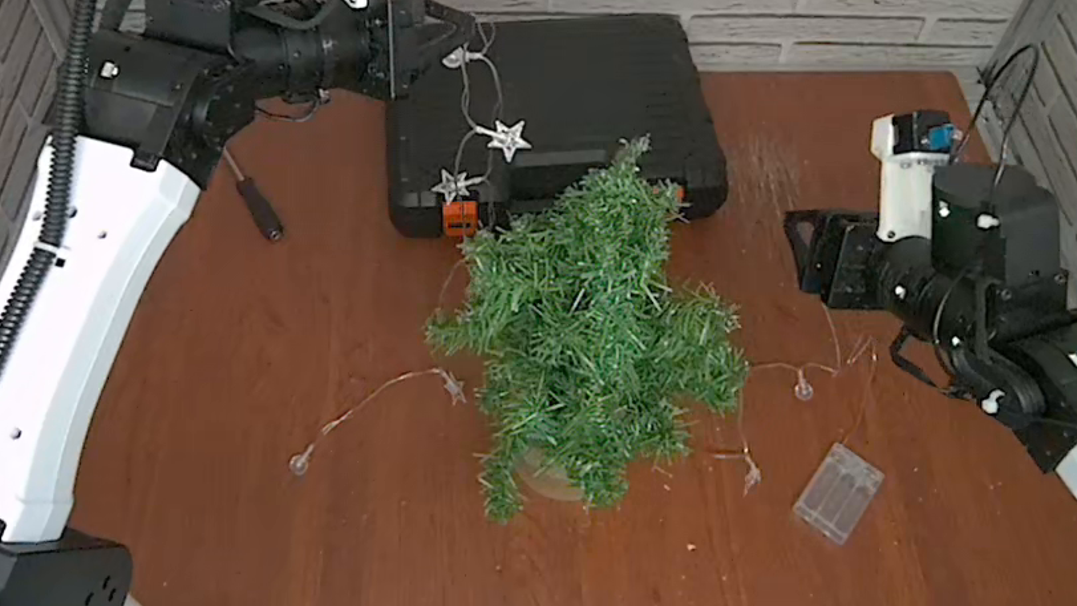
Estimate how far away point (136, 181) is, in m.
0.455
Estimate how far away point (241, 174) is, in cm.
110.7
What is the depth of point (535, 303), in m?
0.660
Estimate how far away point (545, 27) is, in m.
1.207
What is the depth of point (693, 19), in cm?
121.7
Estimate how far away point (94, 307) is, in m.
0.441
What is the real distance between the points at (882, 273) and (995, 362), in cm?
12.6
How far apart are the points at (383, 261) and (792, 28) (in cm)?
59.8
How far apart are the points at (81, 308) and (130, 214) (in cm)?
4.7
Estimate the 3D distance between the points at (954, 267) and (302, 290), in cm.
66.3
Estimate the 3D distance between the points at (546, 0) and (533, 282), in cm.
60.1
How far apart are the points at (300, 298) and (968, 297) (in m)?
0.652
